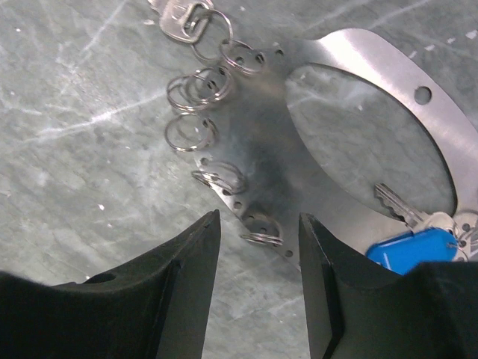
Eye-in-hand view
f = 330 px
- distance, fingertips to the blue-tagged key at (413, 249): 86 mm.
